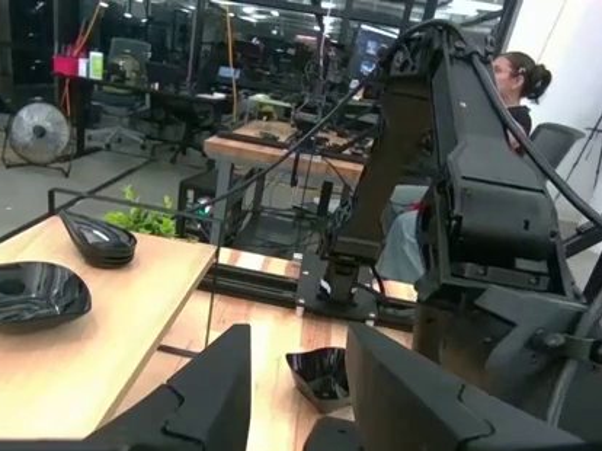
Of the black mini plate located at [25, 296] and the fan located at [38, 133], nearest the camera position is the black mini plate.
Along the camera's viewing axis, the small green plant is 57.7 cm out.
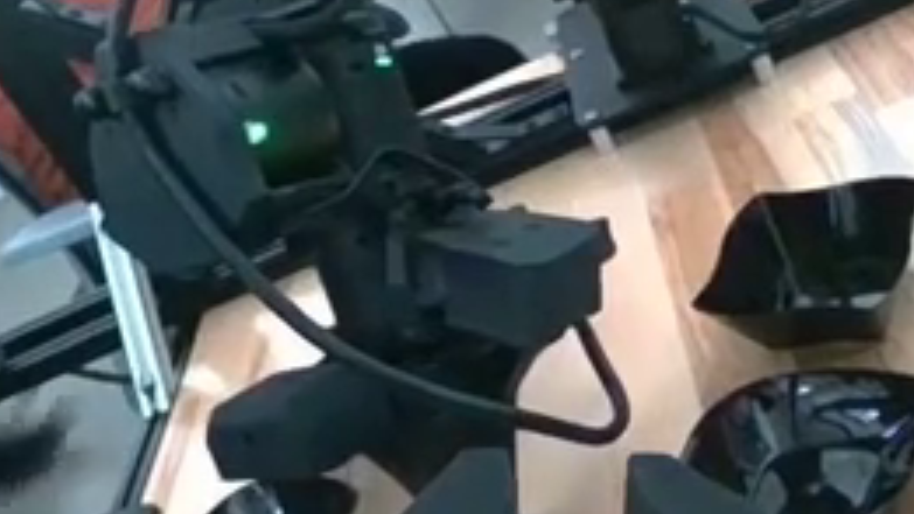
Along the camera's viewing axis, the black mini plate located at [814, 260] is 50.9 cm out.
